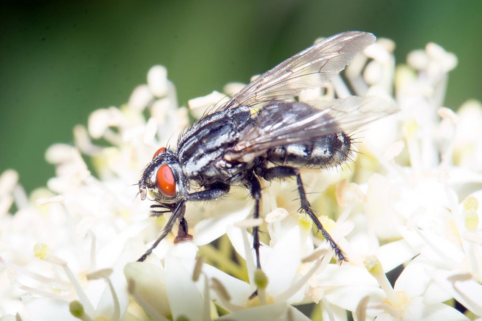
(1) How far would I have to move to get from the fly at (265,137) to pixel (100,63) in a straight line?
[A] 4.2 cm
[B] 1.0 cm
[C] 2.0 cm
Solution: C
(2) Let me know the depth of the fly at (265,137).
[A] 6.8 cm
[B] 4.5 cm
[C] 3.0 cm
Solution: B
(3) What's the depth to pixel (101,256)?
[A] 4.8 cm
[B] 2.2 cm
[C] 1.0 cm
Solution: A
